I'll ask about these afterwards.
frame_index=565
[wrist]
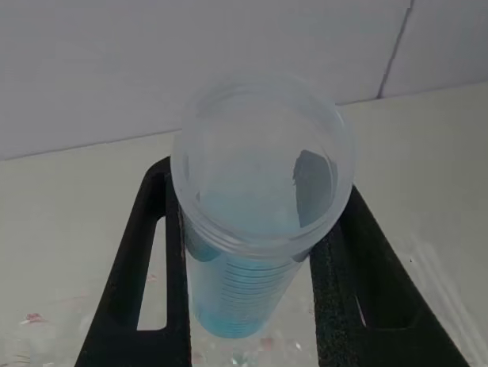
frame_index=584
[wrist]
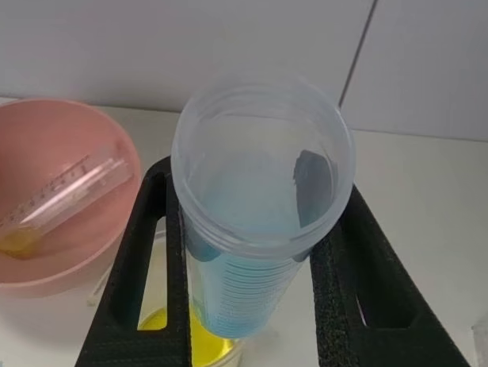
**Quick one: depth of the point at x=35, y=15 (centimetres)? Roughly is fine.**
38

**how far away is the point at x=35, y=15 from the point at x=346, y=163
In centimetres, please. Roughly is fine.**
36

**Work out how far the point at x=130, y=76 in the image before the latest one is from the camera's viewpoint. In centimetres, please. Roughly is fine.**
36

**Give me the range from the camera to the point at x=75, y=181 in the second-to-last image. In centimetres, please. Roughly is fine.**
39

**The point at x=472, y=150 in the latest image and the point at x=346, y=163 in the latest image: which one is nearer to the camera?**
point at x=346, y=163 in the latest image

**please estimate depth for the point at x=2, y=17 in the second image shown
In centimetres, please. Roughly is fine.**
39

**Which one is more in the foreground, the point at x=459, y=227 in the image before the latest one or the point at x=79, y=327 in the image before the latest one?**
point at x=79, y=327 in the image before the latest one

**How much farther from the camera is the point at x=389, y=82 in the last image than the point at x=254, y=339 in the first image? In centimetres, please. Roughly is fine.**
10

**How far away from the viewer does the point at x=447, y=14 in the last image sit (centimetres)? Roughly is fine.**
37

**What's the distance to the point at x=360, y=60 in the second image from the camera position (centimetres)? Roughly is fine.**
40

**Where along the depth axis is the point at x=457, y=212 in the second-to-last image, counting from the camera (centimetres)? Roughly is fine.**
40

